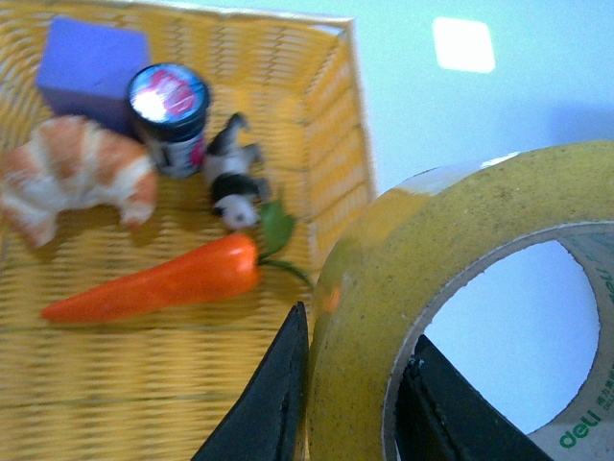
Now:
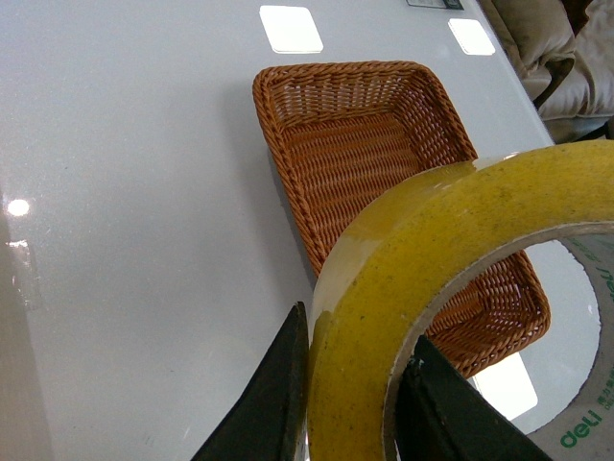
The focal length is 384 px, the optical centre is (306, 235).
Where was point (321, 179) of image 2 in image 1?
out of view
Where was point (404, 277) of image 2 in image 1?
moved
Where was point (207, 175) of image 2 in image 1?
hidden
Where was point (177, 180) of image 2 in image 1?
hidden
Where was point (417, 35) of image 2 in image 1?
out of view
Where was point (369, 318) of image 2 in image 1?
moved
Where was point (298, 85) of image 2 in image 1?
out of view
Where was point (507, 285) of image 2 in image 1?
out of view
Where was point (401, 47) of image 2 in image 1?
out of view
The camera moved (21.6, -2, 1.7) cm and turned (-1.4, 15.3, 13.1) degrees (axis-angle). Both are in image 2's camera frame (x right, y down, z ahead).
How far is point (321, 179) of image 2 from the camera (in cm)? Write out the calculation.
Same point in image 1: out of view, so can't triangulate
Estimated depth ≈ 42.4 cm
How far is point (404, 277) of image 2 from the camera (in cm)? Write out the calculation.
Same point in image 1: it moved, so can't triangulate
Estimated depth ≈ 7.2 cm
